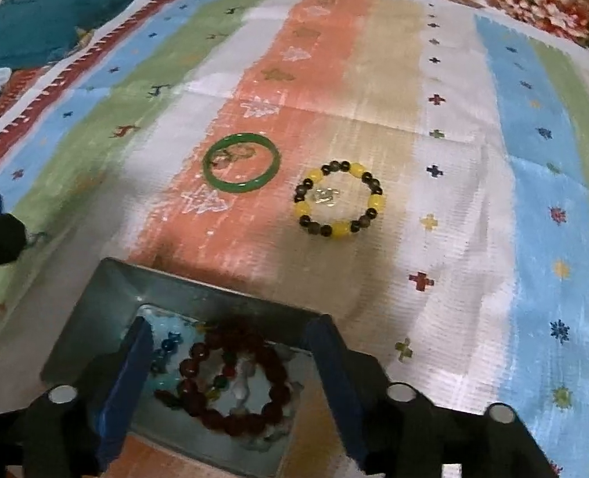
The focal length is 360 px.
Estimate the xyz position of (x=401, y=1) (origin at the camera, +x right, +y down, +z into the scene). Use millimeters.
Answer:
(217, -434, 536)

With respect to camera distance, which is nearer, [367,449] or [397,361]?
[367,449]

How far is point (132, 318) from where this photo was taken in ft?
0.749

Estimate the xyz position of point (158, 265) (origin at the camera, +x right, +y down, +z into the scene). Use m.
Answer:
(-0.107, 0.022, 0.269)

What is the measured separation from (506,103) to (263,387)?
421 millimetres

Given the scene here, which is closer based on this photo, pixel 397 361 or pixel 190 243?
pixel 397 361

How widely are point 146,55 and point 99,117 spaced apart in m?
0.157

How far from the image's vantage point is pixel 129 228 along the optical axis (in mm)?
289

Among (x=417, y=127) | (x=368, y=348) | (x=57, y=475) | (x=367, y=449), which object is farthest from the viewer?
(x=417, y=127)

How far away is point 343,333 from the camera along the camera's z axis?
0.776ft

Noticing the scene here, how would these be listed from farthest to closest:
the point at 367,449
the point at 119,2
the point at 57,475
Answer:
1. the point at 119,2
2. the point at 367,449
3. the point at 57,475

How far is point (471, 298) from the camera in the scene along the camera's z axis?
243mm

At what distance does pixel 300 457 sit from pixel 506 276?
0.204 m

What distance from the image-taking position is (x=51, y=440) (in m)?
0.050

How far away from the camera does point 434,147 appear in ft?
1.084

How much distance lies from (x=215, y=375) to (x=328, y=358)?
0.482 feet

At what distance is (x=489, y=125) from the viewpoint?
347mm

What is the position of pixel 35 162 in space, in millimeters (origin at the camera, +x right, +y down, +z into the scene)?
(-319, -99, 353)

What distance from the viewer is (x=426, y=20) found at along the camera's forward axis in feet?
1.628

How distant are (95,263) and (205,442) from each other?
0.577 feet

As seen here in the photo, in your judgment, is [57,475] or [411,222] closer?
[57,475]

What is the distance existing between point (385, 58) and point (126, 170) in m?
0.358

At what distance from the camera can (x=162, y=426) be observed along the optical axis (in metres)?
0.200
